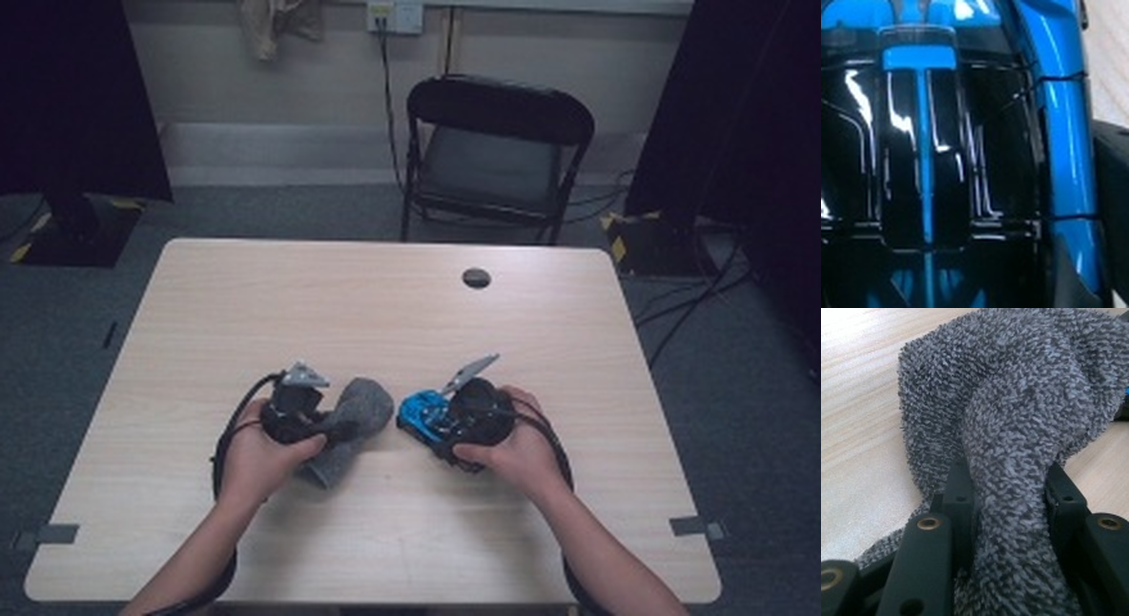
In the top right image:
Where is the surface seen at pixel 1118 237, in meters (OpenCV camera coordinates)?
(0.020, 0.012, 0.080)

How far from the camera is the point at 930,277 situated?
0.225ft

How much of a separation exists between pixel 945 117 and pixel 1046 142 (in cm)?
1.6

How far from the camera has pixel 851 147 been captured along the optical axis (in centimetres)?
7.1

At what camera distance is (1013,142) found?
7.7 centimetres

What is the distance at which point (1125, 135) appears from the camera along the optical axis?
0.088 meters

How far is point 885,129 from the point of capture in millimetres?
71

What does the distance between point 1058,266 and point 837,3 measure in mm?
52

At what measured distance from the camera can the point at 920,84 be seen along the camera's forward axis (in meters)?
0.073

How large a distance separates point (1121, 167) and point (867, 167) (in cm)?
3.8

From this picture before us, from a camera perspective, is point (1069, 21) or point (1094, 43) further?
point (1094, 43)

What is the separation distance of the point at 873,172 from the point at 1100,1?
8.1 centimetres

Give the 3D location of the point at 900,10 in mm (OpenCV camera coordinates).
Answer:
(-12, -23, 76)

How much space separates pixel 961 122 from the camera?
7.4 cm

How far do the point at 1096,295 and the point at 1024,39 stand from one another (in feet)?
0.129

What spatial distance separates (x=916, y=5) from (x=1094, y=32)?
6.0 centimetres

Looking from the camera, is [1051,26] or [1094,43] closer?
[1051,26]

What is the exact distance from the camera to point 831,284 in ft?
0.222

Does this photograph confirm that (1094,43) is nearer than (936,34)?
No

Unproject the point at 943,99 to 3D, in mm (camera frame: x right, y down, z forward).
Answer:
(-5, -8, 73)

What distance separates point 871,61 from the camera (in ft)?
0.239
